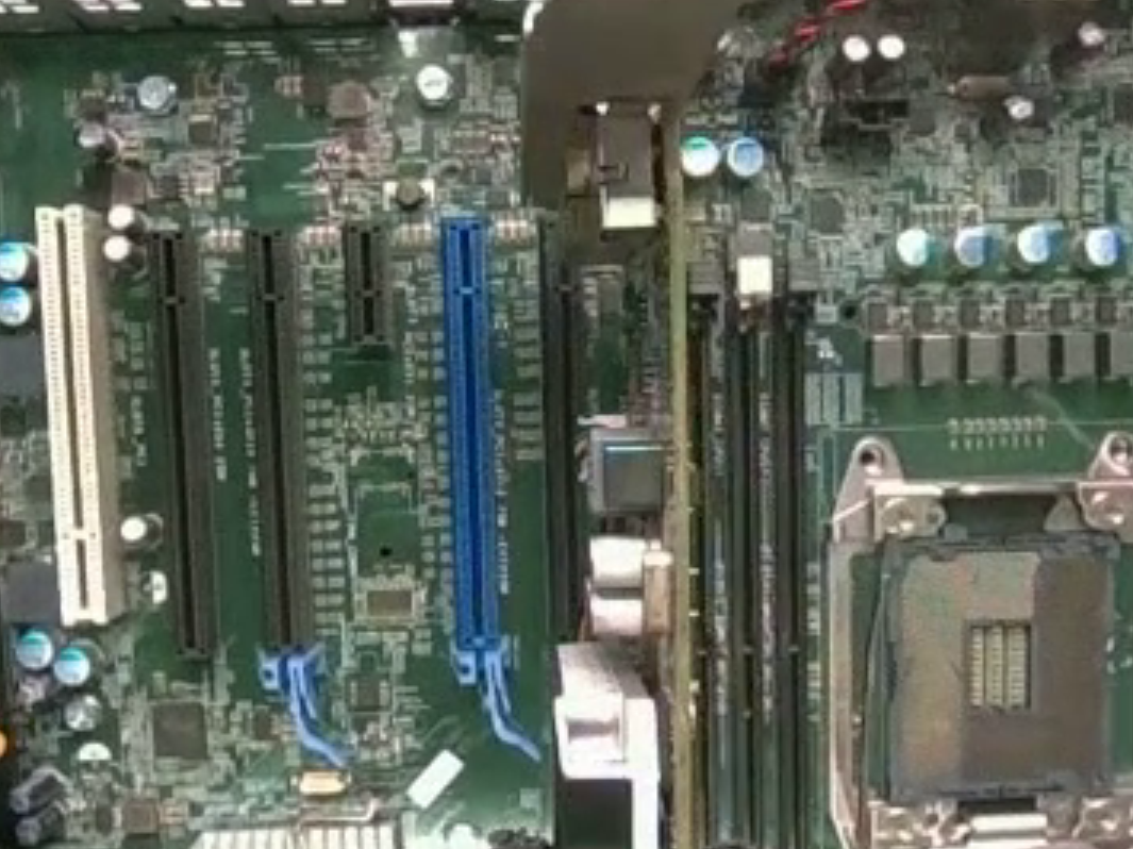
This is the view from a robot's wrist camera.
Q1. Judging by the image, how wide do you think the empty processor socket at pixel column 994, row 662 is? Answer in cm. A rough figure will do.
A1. 5 cm.

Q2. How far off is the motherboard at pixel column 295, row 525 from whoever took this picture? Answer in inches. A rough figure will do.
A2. 11 in.

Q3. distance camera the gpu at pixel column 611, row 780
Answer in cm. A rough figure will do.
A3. 14 cm.

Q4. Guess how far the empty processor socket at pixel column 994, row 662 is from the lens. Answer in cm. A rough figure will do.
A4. 28 cm.

